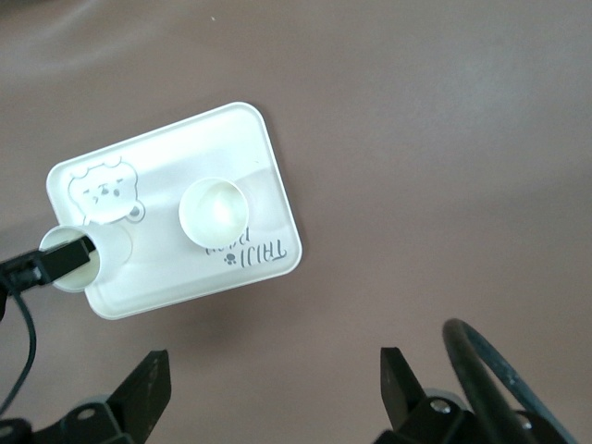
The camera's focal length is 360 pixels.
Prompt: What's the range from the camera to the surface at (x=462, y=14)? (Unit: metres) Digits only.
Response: 0.402

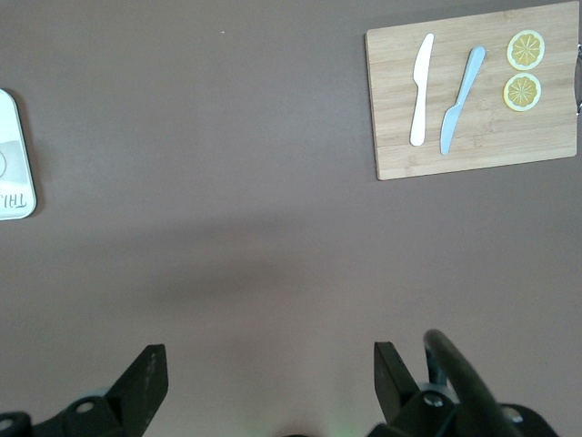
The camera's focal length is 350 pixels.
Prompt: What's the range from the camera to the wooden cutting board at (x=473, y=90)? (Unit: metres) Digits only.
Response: 0.570

